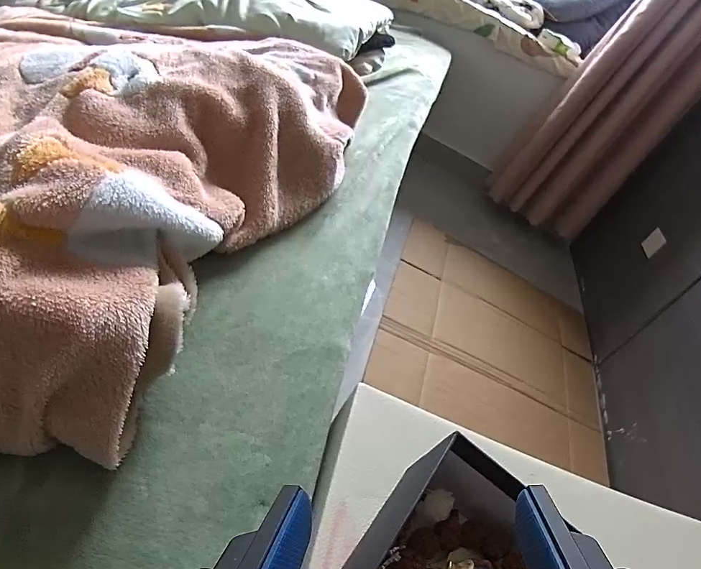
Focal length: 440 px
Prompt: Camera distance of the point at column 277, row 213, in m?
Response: Roughly 0.355 metres.

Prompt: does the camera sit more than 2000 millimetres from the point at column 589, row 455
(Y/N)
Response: N.

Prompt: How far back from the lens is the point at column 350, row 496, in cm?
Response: Roughly 23.3 centimetres.

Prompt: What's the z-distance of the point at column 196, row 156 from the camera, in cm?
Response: Roughly 31.5 centimetres.

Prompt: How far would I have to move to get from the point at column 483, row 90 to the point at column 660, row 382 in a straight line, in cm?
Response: Roughly 115.1 centimetres.

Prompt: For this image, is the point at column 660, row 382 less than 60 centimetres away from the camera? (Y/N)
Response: N.

